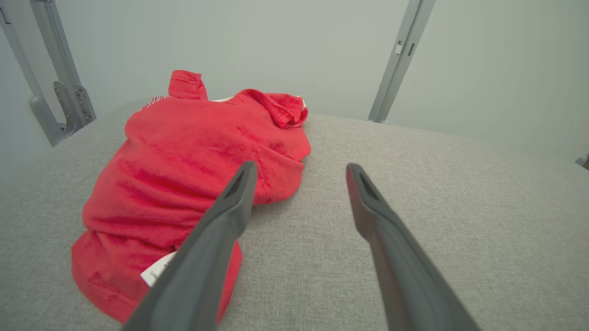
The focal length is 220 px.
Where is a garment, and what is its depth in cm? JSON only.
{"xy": [184, 184], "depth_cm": 17.1}
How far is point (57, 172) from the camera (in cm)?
24.5
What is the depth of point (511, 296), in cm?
19.2
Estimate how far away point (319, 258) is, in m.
0.198
